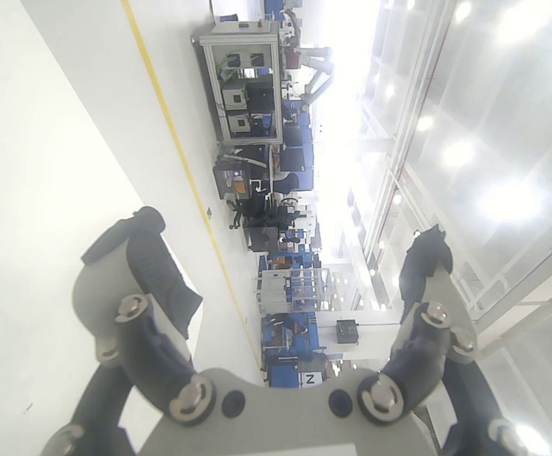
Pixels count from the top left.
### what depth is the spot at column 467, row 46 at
435.7 cm

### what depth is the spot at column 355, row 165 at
724.3 cm

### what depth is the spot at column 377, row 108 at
667.0 cm

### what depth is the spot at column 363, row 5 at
567.9 cm

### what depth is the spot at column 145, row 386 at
7.0 cm

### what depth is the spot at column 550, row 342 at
359.4 cm

